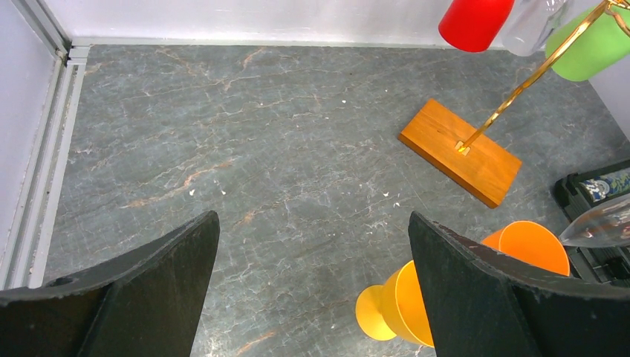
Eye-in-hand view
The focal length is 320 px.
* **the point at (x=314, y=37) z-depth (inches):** 26.9
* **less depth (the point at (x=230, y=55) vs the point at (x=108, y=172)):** point at (x=108, y=172)
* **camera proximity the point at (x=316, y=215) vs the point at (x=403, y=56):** point at (x=316, y=215)
